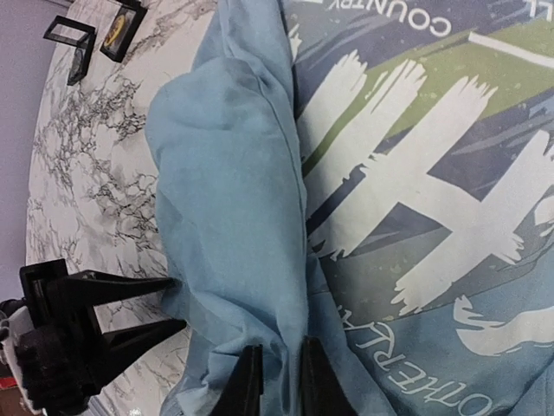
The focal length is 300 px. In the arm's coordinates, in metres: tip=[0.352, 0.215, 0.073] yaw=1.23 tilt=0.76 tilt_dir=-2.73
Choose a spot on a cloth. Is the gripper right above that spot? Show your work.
Cloth: at (222, 136)
Going straight down, the gripper lands at: (332, 316)
Error right in the image: about -0.043 m
Error up in the image: about 0.090 m
Image right, in the arm's axes = (cos(yaw), sin(yaw)) = (cos(1.23), sin(1.23)) = (0.334, 0.942)
Image up, in the arm's axes = (-sin(yaw), cos(yaw)) = (-0.942, 0.334)
Move = error right * image right + error up * image up = -0.043 * (0.334, 0.942) + 0.090 * (-0.942, 0.334) = (-0.099, -0.010) m
New position = tip + move = (0.352, 0.215) + (-0.099, -0.010) = (0.253, 0.205) m
Distance to move = sqrt((-0.099)^2 + (-0.010)^2) = 0.100 m
Lined up (within 0.02 m)? 0.100 >= 0.02, so no
